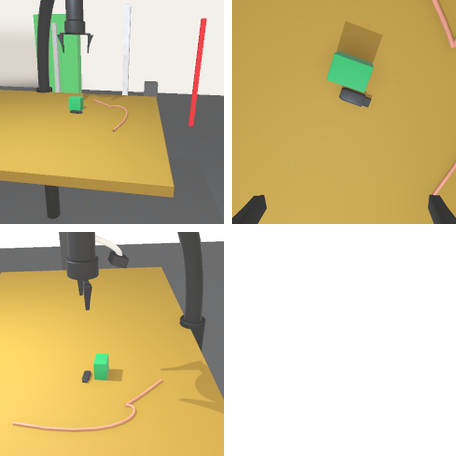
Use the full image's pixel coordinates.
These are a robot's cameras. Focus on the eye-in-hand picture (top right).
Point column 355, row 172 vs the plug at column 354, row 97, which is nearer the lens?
plug at column 354, row 97
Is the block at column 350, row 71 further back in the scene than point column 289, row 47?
Nope
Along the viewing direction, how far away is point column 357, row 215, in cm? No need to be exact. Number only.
42
